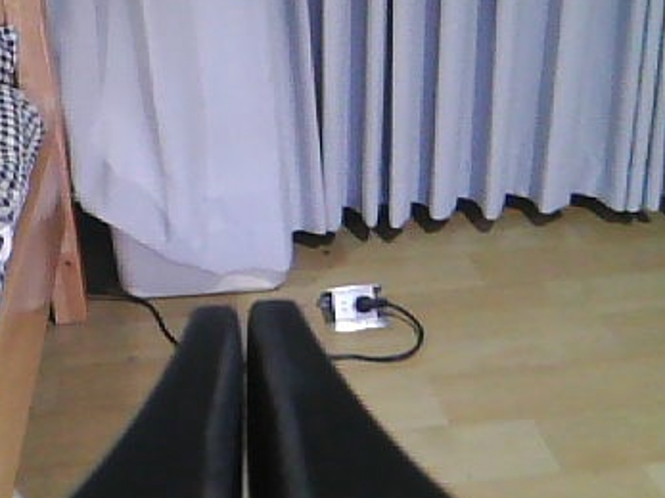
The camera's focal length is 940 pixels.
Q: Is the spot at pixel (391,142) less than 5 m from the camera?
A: Yep
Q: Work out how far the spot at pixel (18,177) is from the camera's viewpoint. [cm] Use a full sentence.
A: The spot at pixel (18,177) is at a depth of 123.3 cm.
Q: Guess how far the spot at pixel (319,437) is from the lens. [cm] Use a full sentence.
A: In this image, the depth of the spot at pixel (319,437) is roughly 8.8 cm.
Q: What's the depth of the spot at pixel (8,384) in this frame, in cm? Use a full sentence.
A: The distance from the camera to the spot at pixel (8,384) is 108.5 cm.
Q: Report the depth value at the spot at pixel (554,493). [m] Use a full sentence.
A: The spot at pixel (554,493) is at a depth of 1.420 m.
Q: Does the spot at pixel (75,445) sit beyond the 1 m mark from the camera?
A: Yep
